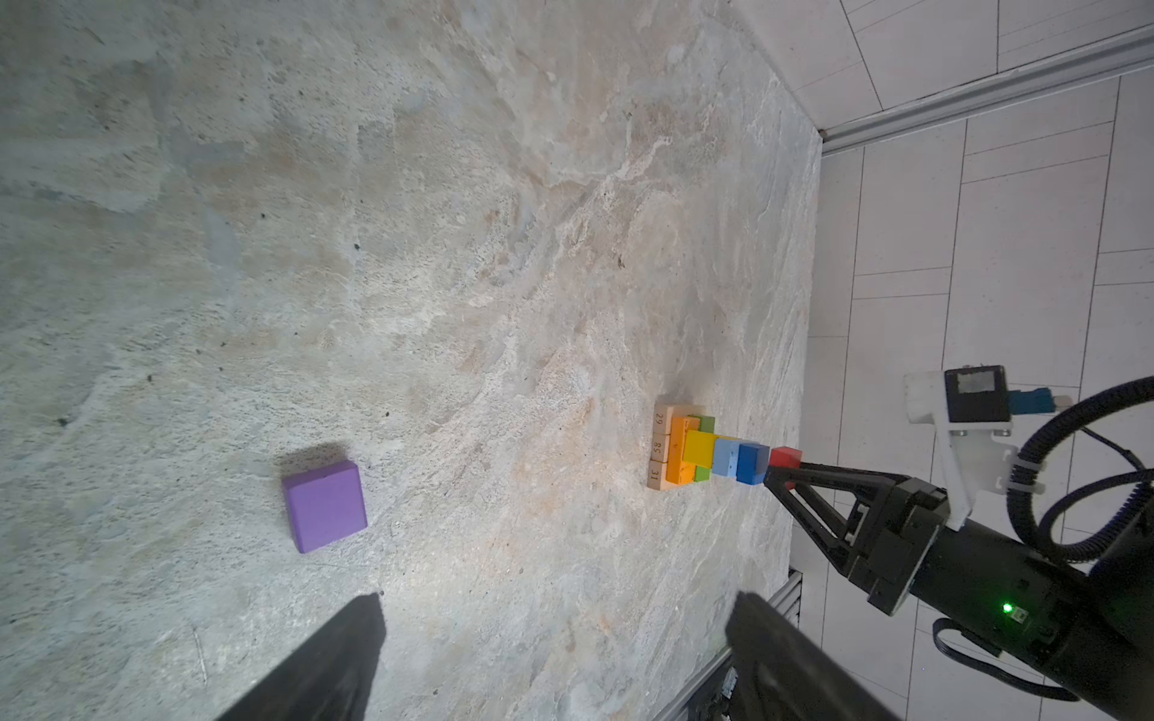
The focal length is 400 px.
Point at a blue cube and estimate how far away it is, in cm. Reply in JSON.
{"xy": [751, 454], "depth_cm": 34.1}
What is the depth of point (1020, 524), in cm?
23.4
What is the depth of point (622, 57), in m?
0.319
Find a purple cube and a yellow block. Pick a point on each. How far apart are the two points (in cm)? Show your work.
Purple cube: at (322, 494), depth ≈ 18.2 cm
Yellow block: at (699, 441), depth ≈ 36.2 cm
Offset in the image plane ≈ 23.4 cm
Depth offset = 36.2 − 18.2 = 18.0 cm
Distance = √(offset in the image plane² + depth offset²) = √(23.4² + 18.0²) = 29.5 cm
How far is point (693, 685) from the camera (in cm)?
48.8
